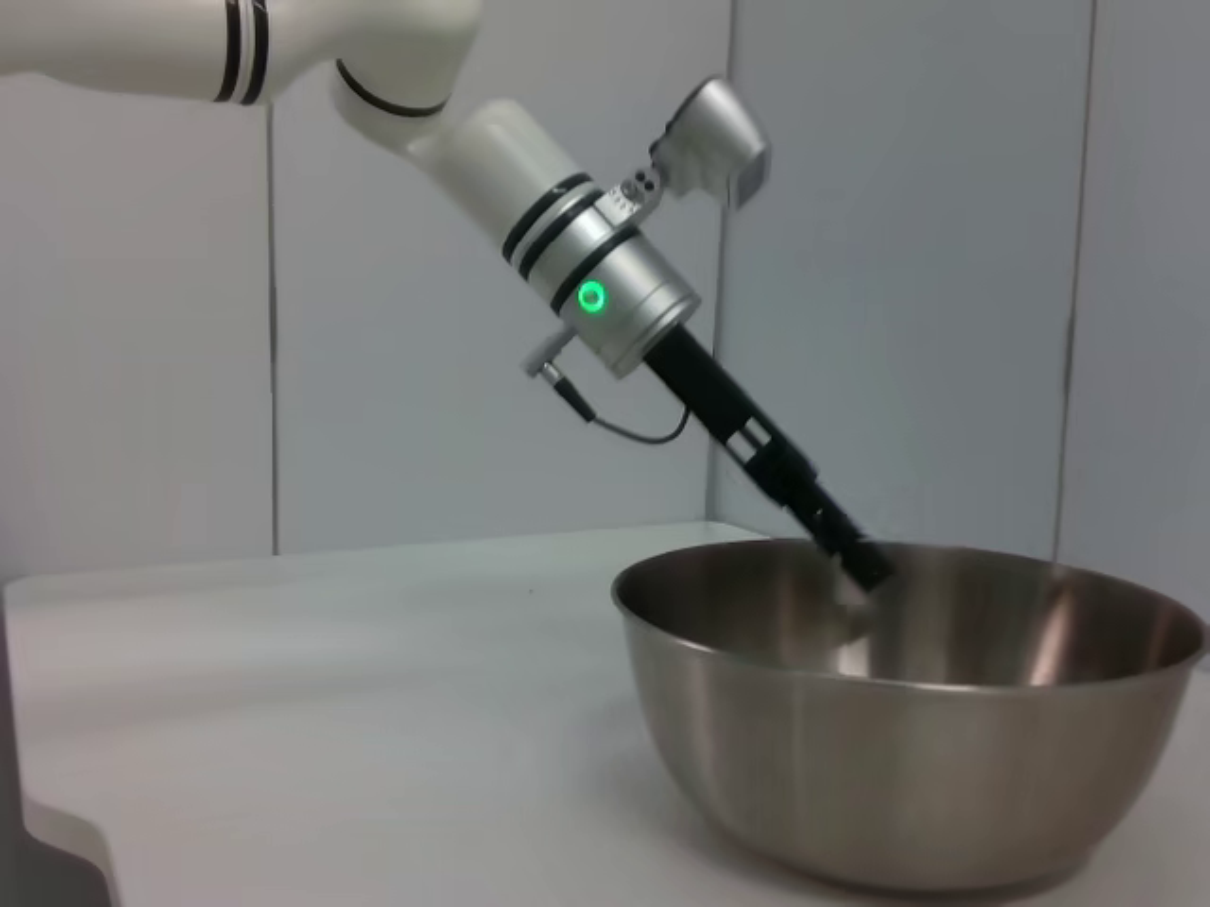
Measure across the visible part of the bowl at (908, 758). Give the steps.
Actual size ≈ 17.8 cm
Opposite edges: (642, 701), (1169, 734)
Size in the image = √((1169 - 642)² + (734 - 701)²) = 528 px
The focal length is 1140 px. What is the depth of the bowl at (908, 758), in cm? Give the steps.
Depth = focal length · actual size / size in the image = 1140 · 17.8 / 528 = 38.4 cm
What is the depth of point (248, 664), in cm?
63.0
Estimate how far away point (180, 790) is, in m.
0.464
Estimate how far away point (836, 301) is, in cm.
89.2
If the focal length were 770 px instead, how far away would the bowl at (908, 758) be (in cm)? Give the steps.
Depth = focal length · actual size / size in the image = 770 · 17.8 / 528 = 26.0 cm
